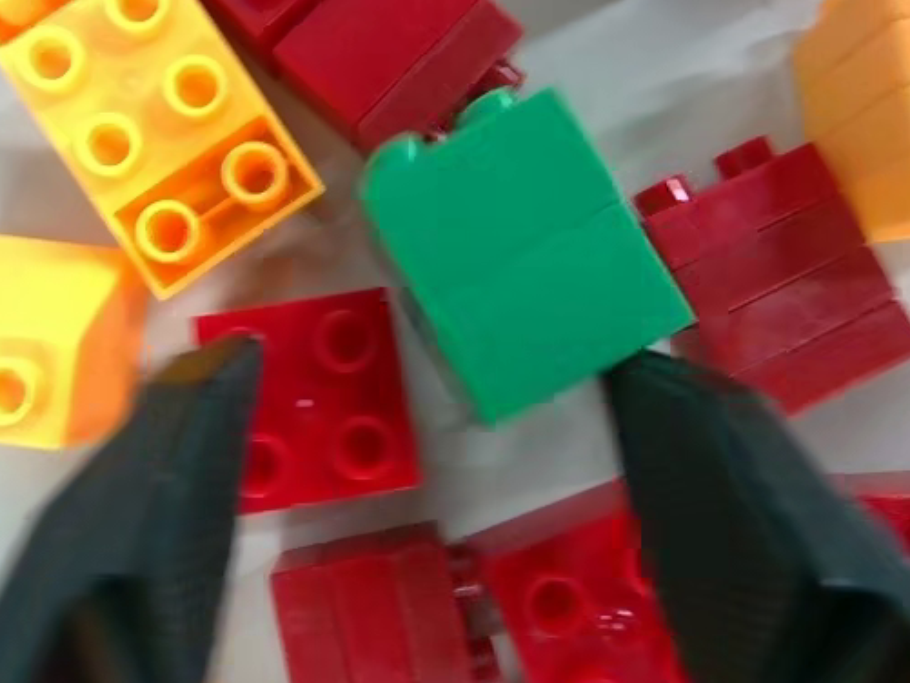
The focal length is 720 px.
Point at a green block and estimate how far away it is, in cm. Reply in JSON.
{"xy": [524, 253], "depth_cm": 9.2}
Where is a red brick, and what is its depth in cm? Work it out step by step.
Location: (311, 398)
Opposite edges: (289, 301), (326, 501)
Apparent size = sqrt((326 - 289)^2 + (501 - 301)^2) = 203 px
Actual size ≈ 3.0 cm
Depth = focal length * actual size / apparent size = 720 * 3.0 / 203 = 10.6 cm
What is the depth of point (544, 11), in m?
0.129
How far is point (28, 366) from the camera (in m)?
0.098
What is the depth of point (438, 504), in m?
0.120
